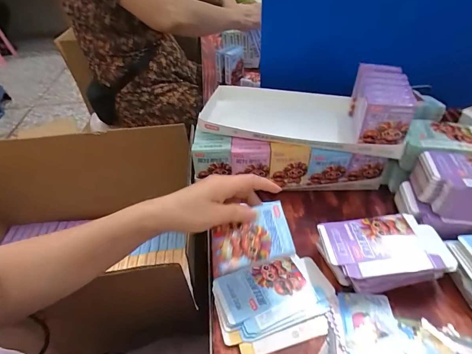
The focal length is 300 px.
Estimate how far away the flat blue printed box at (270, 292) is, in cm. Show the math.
Edges: (219, 303), (309, 275)
Actual size ≈ 13.0 cm
Size in the image = √((309 − 219)² + (303 − 275)²) = 94 px
Depth = focal length × actual size / size in the image = 300 × 13.0 / 94 = 41.5 cm
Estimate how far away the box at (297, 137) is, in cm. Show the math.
Edges: (196, 129), (404, 149)
Actual size ≈ 39.4 cm
Size in the image = √((404 − 196)² + (149 − 129)²) = 209 px
Depth = focal length × actual size / size in the image = 300 × 39.4 / 209 = 56.6 cm
